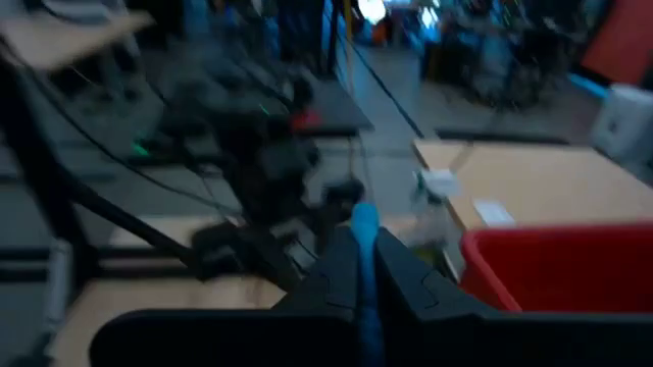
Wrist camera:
The distance between the lens and the surface at (230, 303) is 63.9 centimetres.
The camera's distance to the surface at (126, 246) comes out to 72.2 centimetres.
The z-distance from the camera to the surface at (401, 259) is 8.0 centimetres.
Looking through the camera, the surface at (454, 185) is about 56.7 centimetres away.
The depth of the surface at (540, 306) is 60.4 centimetres.
